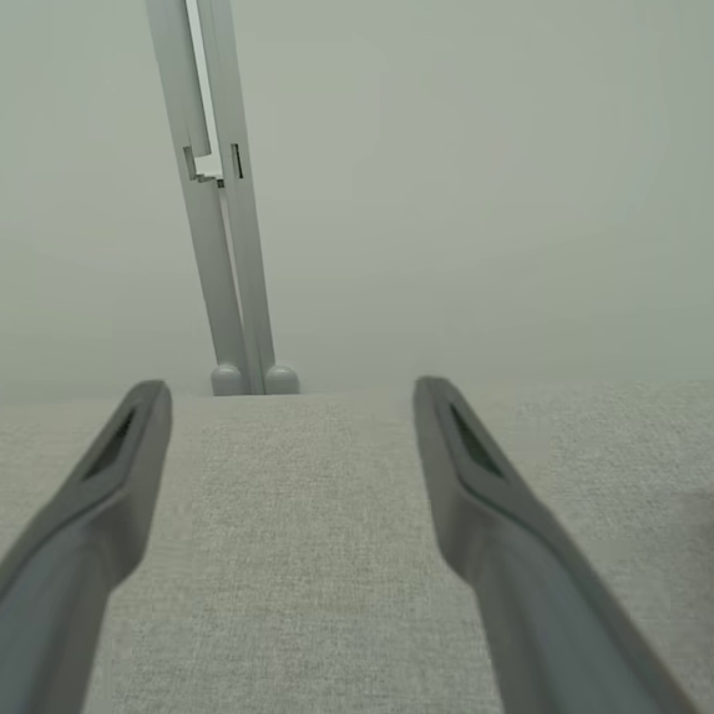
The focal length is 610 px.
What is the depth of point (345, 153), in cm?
63.0
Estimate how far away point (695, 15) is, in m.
0.536
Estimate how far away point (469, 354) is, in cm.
70.8
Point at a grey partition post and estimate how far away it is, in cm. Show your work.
Position in the image: (218, 258)
Endpoints: (174, 154), (247, 141)
Apparent span = √((247 - 174)² + (154 - 141)²) = 74 px
Real span ≈ 8.1 cm
Depth = focal length × real span / apparent span = 610 × 8.1 / 74 = 66.8 cm
